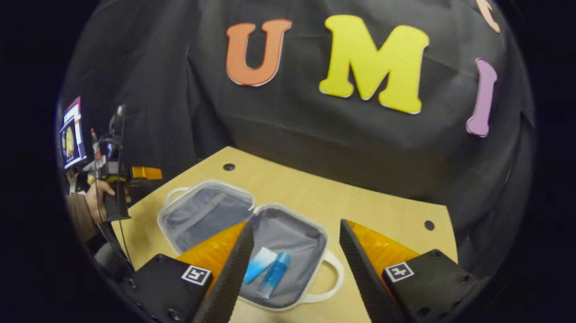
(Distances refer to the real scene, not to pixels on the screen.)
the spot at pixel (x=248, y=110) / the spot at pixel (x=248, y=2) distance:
57 cm
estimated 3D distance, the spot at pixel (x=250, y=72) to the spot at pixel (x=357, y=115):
47 cm
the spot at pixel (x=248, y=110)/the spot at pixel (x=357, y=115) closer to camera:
The spot at pixel (x=357, y=115)
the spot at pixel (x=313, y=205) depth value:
65 cm
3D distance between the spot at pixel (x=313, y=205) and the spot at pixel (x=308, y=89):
46 cm
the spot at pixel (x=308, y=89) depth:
69 cm
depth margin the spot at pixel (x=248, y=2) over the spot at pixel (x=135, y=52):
10 cm
